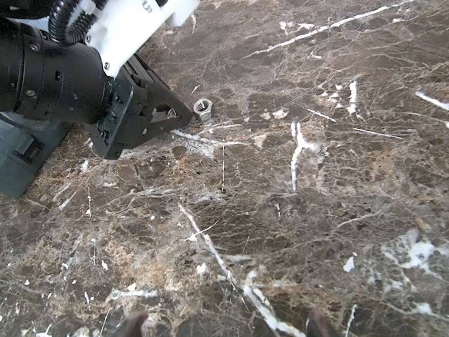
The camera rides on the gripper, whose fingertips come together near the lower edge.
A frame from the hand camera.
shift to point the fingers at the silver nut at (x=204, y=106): Left: 2.4 cm; up: 1.5 cm.
